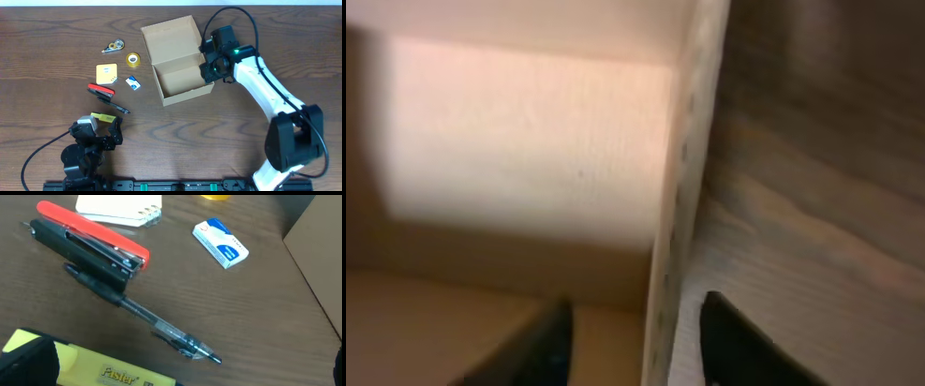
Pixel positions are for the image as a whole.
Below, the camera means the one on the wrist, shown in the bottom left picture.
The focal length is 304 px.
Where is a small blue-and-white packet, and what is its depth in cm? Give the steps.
Pixel: (219, 243)
Edges: (201, 222), (239, 262)
Size in the image = sqrt((239 - 201)^2 + (262 - 222)^2) = 55 px
True size ≈ 5.5 cm
Distance from the camera = focal length * true size / size in the image = 304 * 5.5 / 55 = 30.4 cm
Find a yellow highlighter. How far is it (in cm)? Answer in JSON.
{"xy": [103, 380], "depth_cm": 18.9}
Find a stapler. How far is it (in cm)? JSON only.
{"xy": [89, 248], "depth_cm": 24.3}
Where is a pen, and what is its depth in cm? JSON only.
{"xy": [155, 324], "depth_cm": 23.3}
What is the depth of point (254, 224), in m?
0.358
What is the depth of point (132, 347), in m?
0.221
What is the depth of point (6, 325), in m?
0.204
